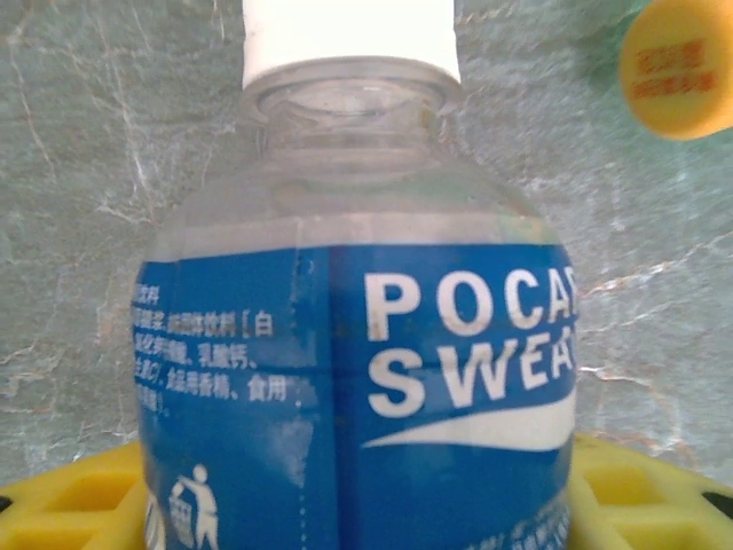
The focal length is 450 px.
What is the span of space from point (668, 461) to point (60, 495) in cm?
15.5

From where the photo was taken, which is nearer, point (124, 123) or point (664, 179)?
point (124, 123)

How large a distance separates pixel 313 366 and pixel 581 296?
101 mm

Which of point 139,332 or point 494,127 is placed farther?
point 494,127

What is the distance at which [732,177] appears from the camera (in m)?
0.13

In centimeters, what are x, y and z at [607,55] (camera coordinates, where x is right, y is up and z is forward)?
(6.7, 6.0, 12.0)

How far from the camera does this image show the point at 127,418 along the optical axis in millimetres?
105

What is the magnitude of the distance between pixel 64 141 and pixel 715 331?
0.18 m

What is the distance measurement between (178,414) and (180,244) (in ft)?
0.07

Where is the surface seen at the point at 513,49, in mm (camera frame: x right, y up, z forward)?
(39, 58, 115)

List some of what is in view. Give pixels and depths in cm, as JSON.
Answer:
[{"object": "white cap", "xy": [349, 40], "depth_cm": 6.6}]

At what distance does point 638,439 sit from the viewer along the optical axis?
132 millimetres

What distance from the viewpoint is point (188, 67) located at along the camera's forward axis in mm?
101

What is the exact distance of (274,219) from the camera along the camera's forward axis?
0.06 meters

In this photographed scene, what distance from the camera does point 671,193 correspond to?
12.8 cm

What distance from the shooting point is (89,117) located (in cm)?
9.8

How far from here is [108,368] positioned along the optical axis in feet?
0.34

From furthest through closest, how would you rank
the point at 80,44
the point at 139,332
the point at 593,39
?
the point at 593,39, the point at 80,44, the point at 139,332
